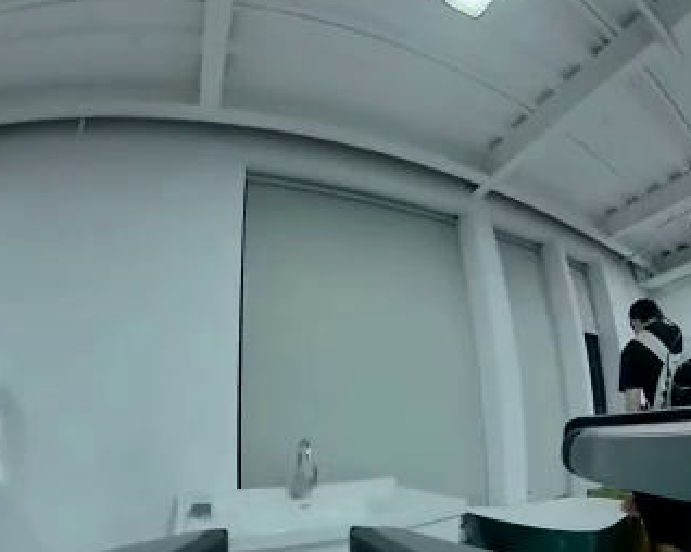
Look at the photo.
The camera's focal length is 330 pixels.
Camera distance of the point at [405, 509]? Measure in meters.
about 0.92 m
Say how far the point at [390, 255] is from the point at [555, 503]. Measure in meters.
about 1.94 m
Please compute the straight-line distance between the point at [140, 138] and the point at [92, 92]. Measure in meters.
about 0.39 m
In terms of depth, which comes first from the camera: the point at [594, 316] or the point at [555, 503]?
the point at [555, 503]
The point at [92, 92] is how far from the camera? Measure in meters.
about 1.51 m
Let me know the depth of the point at [390, 255]. Measure in meters.
about 2.20 m
